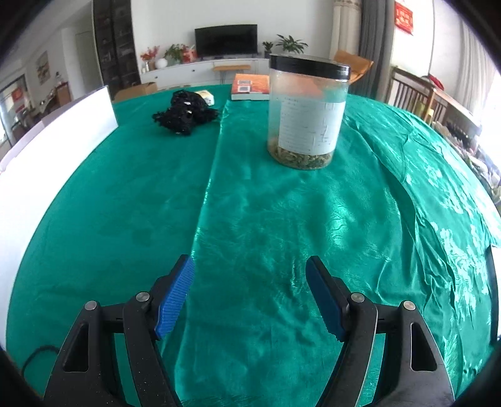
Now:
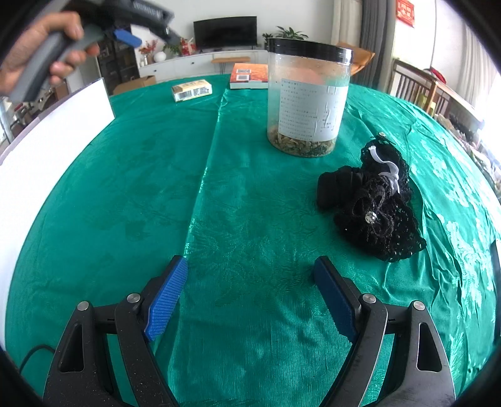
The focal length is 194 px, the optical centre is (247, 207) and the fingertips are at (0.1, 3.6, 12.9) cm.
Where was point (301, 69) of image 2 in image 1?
[301, 86]
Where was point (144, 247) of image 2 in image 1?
[151, 253]
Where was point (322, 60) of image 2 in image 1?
[320, 78]
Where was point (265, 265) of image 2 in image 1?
[266, 272]
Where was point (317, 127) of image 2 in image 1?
[315, 141]
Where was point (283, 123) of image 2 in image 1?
[283, 138]
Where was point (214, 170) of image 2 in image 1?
[217, 182]
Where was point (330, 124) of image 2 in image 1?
[328, 138]
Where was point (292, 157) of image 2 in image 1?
[291, 169]
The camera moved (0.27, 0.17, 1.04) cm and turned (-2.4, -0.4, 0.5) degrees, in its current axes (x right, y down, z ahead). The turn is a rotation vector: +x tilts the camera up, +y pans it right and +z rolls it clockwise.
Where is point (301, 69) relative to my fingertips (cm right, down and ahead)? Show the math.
Match in image 1: (301, 86)
Lens distortion: too large to triangulate
Depth by eye ≈ 12.1 cm
Right of the camera ≈ 4.3 cm
Down from the camera ≈ -11.0 cm
From the fingertips = (right, down, depth) - fingertips = (4.3, -11.0, 12.1) - (0.1, 3.6, 12.9) = (4.2, -14.6, -0.8) cm
If I closed now, would that point be between the fingertips? no
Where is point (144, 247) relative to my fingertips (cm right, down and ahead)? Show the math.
Match in image 1: (151, 253)
Lens distortion: too large to triangulate
Depth by eye ≈ 12.7 cm
Right of the camera ≈ -7.6 cm
Down from the camera ≈ 3.0 cm
From the fingertips = (right, down, depth) - fingertips = (-7.6, 3.0, 12.7) - (0.1, 3.6, 12.9) = (-7.7, -0.6, -0.2) cm
If I closed now, would that point be between the fingertips? no
